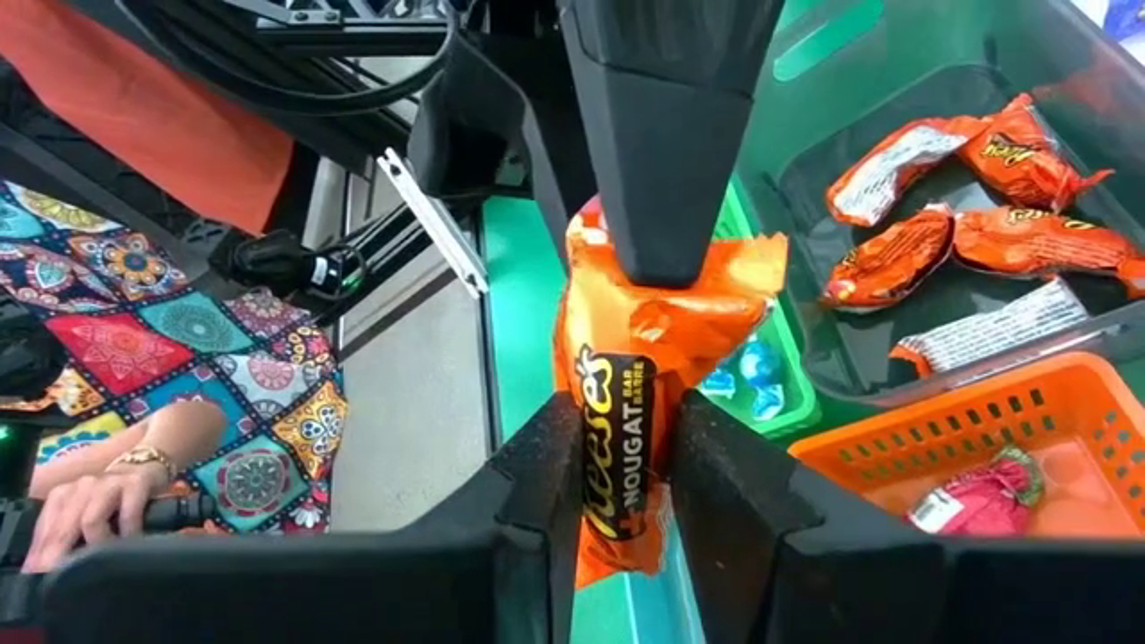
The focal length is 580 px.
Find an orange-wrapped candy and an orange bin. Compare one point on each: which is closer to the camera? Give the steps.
Orange-wrapped candy: at (881, 271), depth ≈ 27.9 cm
Orange bin: at (1060, 408), depth ≈ 21.4 cm
Comparison: 21.4 < 27.9
Closer: orange bin
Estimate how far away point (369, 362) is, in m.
2.201
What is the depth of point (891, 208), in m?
0.290
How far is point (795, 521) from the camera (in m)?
0.061
